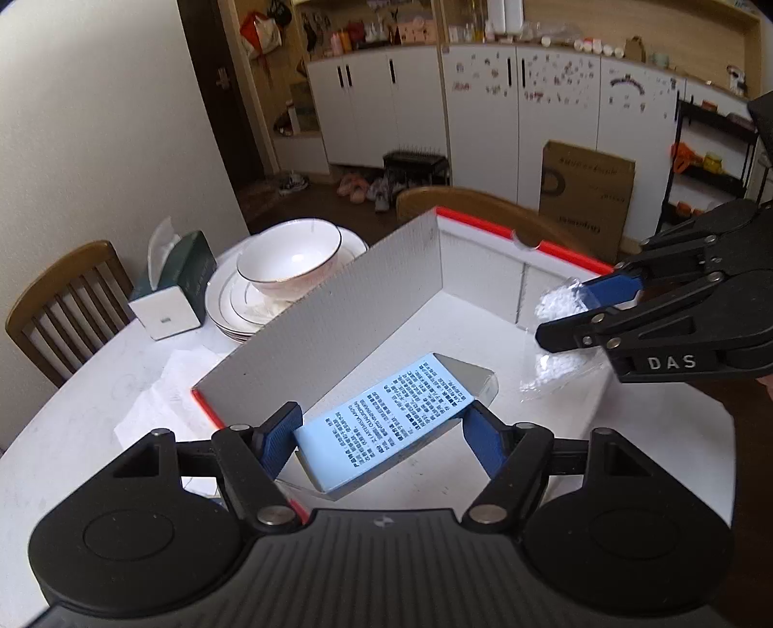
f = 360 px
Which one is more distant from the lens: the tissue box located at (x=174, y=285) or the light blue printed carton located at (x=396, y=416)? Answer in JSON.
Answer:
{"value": "tissue box"}
